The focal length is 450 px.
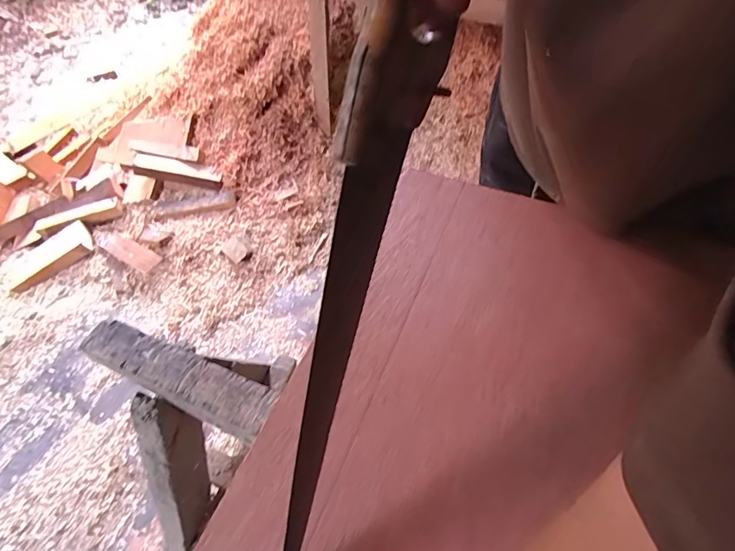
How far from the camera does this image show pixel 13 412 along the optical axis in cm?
121.1

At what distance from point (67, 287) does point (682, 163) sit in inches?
67.40

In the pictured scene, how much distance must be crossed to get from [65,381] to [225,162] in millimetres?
897

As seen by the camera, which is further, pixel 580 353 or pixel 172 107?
pixel 172 107

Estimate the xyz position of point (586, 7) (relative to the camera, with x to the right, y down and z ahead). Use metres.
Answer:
(0.096, -0.117, 0.200)

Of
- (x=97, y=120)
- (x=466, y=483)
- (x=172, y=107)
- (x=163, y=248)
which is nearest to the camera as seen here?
(x=466, y=483)

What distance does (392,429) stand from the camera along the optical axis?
401 mm

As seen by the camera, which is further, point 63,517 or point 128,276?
point 128,276

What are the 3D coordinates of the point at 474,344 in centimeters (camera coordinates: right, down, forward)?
(10.7, 6.9, 45.3)

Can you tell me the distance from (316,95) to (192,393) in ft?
4.669

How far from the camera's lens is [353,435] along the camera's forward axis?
0.398 m

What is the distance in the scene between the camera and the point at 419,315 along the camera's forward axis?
470mm

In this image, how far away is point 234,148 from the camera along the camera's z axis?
5.579 feet

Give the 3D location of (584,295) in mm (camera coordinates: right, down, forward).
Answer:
(232, 22, 485)

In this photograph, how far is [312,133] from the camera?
5.835ft

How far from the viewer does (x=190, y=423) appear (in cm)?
57.3

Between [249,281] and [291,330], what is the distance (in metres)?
0.237

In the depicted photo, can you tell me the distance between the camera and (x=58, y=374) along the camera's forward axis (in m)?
1.286

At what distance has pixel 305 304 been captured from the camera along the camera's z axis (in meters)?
1.440

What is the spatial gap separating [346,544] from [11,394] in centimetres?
132.0

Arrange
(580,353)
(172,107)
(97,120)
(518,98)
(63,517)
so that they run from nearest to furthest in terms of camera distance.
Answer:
(580,353)
(518,98)
(63,517)
(172,107)
(97,120)

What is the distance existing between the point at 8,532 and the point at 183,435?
85.4 centimetres

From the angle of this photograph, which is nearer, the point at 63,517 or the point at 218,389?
the point at 218,389
